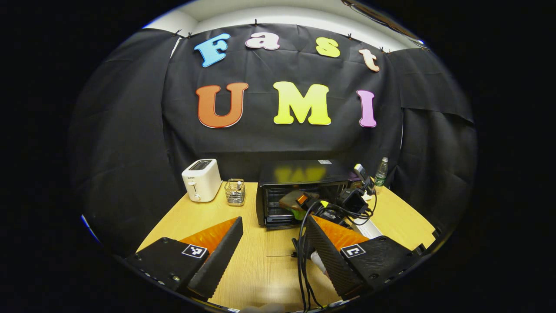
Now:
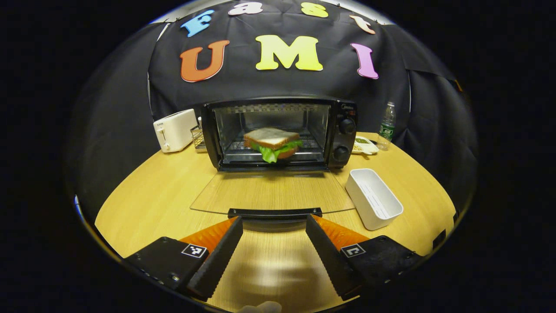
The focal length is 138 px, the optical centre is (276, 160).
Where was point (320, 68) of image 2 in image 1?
[329, 122]
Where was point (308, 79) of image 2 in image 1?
[318, 134]
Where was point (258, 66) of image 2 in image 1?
[275, 120]
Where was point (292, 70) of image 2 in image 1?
[305, 124]
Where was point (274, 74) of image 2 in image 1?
[289, 128]
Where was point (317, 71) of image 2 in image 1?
[326, 125]
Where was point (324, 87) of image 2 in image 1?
[331, 141]
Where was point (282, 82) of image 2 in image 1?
[295, 137]
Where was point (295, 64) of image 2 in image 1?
[308, 119]
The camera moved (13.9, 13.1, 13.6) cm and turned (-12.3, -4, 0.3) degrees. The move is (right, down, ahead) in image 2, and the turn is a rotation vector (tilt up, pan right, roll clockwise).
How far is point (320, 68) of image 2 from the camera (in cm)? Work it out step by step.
Match in image 1: (329, 122)
Lens distortion: too large to triangulate
Depth: about 56.2 cm
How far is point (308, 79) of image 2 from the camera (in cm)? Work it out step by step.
Match in image 1: (318, 134)
Lens distortion: too large to triangulate
Depth: about 59.5 cm
